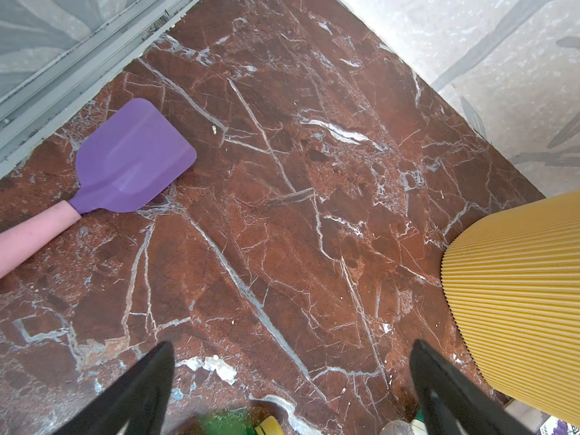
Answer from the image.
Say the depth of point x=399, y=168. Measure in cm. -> 33.9 centimeters
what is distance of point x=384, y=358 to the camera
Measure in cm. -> 27.2 centimeters
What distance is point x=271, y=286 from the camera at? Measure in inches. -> 9.7 inches
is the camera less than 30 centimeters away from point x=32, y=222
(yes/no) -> yes
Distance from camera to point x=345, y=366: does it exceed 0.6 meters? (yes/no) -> no
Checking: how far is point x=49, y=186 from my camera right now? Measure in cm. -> 20.1 centimeters
